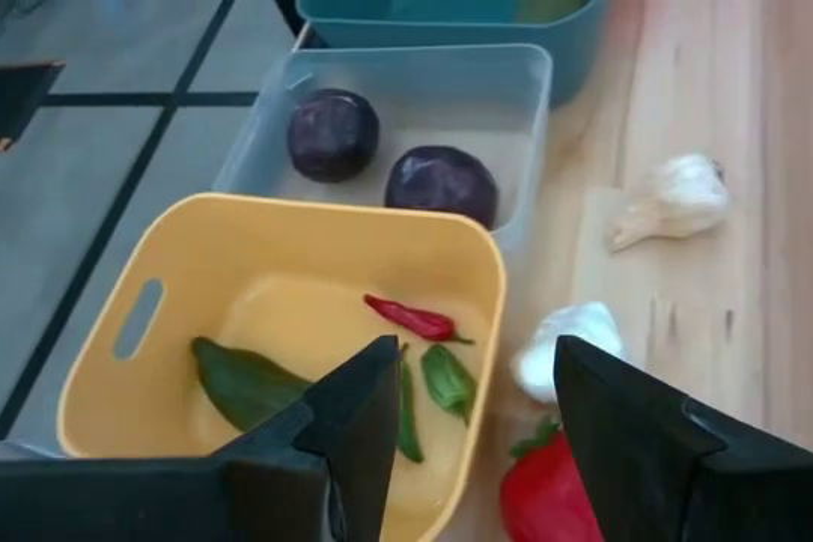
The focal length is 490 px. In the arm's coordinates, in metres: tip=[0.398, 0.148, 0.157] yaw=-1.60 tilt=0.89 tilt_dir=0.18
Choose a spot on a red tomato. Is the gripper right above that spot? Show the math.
Red tomato: at (548, 490)
Where the gripper would land: (523, 448)
Offset right in the image ≈ 0.010 m
Offset up in the image ≈ -0.018 m
Image right, in the arm's axes = (cos(yaw), sin(yaw)) = (cos(-1.60), sin(-1.60)) = (-0.029, -1.000)
Image up, in the arm's axes = (-sin(yaw), cos(yaw)) = (1.000, -0.029)
Move = offset right × image right + offset up × image up = 0.010 × (-0.029, -1.000) + (-0.018) × (1.000, -0.029) = (-0.018, -0.009) m
New position = tip + move = (0.398, 0.148) + (-0.018, -0.009) = (0.380, 0.139) m
Distance to move = √((-0.018)² + (-0.009)²) = 0.02012 m
Lined up (within 0.02 m)? 0.02012 ≥ 0.02, so no
